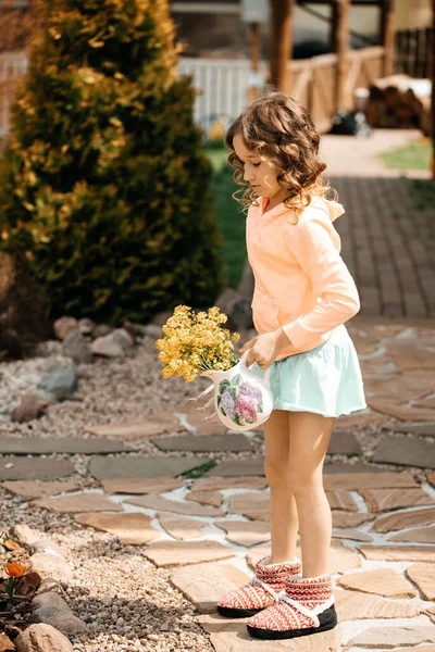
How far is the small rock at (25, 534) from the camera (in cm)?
380.9
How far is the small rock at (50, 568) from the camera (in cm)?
352.9
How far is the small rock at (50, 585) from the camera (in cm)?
339.4
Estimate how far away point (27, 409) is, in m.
5.379
